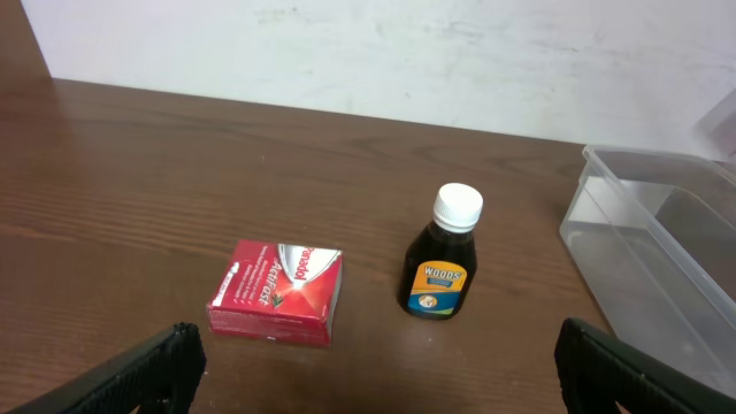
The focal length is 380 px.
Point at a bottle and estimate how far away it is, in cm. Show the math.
Location: (441, 265)
Edge pixels: (414, 241), (476, 262)
Span in pixels = sqrt((476 - 414)**2 + (262 - 241)**2) = 65 px
True span ~ 4.7 cm
Distance = focal length * true span / span in pixels = 380 * 4.7 / 65 = 27.5 cm
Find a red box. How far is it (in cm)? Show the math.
Location: (274, 299)
Edge pixels: (221, 285), (336, 298)
Span in pixels = sqrt((336 - 221)**2 + (298 - 285)**2) = 116 px
True span ~ 8.3 cm
Distance = focal length * true span / span in pixels = 380 * 8.3 / 116 = 27.2 cm
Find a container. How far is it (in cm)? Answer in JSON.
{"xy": [648, 229], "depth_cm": 27.6}
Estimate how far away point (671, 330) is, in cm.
25.1
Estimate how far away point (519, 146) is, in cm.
57.7
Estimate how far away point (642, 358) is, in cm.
7.0
